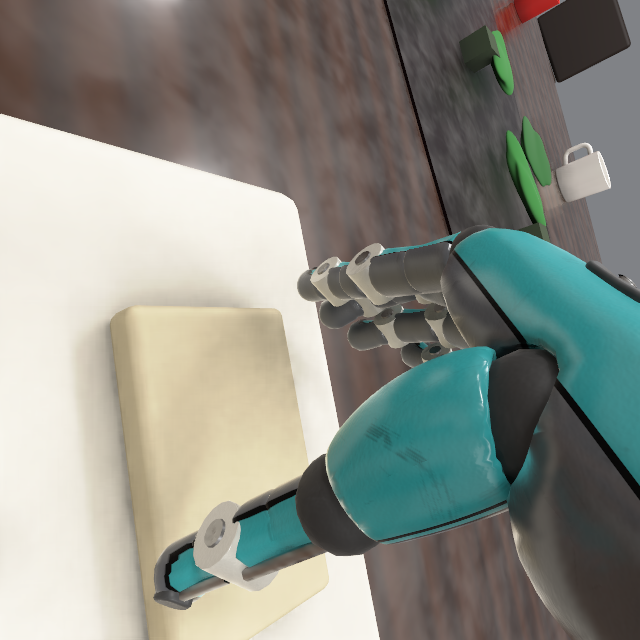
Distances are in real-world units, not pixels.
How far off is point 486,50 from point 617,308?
0.86 meters

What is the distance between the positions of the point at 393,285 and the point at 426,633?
35.7 cm

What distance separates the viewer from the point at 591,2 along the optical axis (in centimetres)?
312.7

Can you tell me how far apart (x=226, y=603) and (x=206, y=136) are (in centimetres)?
27.8

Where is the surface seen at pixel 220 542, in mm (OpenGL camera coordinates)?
(-16, -36, -78)

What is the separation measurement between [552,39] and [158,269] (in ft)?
13.16

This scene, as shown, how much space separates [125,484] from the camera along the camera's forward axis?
11.1cm

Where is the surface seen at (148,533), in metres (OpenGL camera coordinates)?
(-0.036, -0.045, -0.104)

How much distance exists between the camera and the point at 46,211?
11.2 cm

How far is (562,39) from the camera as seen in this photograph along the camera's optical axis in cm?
326.6

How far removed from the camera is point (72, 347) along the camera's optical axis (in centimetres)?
10.9

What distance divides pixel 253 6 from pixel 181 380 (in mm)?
381

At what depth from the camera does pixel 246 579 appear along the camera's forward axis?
0.08 m

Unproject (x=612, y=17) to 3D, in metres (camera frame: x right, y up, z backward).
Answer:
(1.841, 1.904, -3.091)

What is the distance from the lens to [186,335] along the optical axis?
4.66 inches

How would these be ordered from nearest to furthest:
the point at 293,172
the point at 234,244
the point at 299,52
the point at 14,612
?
the point at 14,612
the point at 234,244
the point at 293,172
the point at 299,52

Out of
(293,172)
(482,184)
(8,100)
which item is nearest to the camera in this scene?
(8,100)

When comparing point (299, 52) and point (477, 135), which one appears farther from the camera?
point (477, 135)

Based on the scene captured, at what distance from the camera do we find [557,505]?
0.05 metres

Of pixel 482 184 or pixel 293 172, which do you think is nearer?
pixel 293 172

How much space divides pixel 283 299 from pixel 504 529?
0.45m

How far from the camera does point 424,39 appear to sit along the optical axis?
0.67 meters

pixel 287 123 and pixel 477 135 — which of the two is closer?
pixel 287 123
